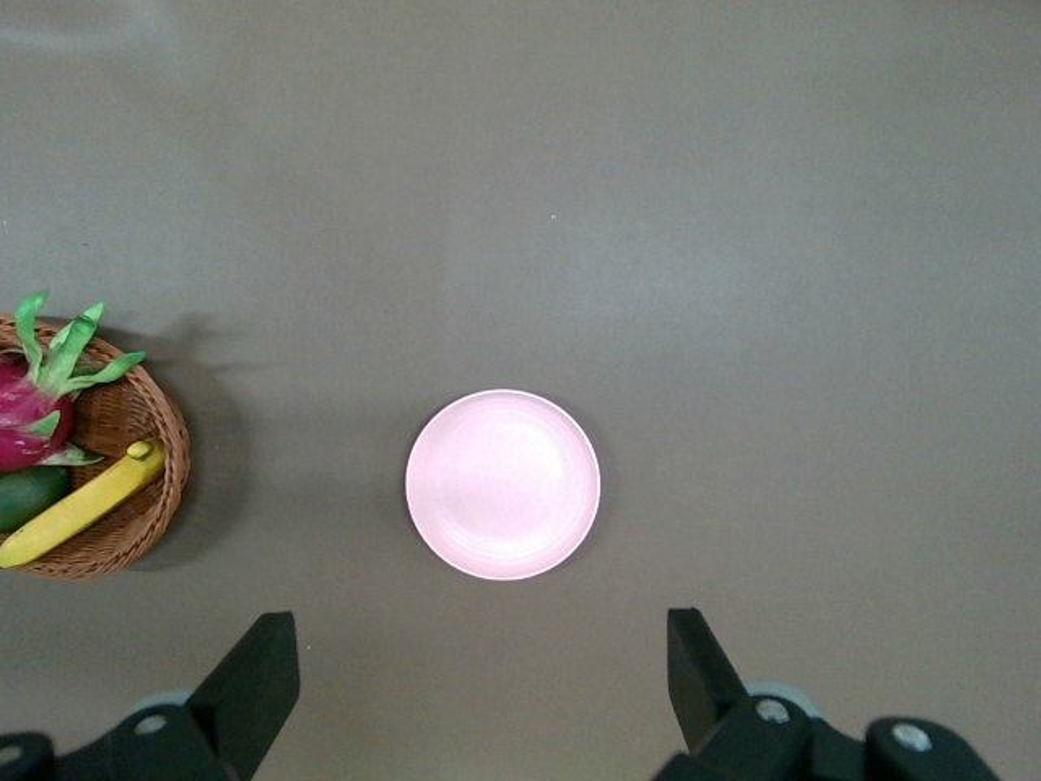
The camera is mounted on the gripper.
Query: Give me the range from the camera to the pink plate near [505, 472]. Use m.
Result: It's about 0.65 meters away.
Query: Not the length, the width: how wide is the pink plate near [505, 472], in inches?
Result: 8 inches wide.
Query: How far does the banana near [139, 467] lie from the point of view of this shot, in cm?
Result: 60 centimeters, roughly.
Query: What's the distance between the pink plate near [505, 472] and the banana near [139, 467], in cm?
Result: They're about 36 centimeters apart.
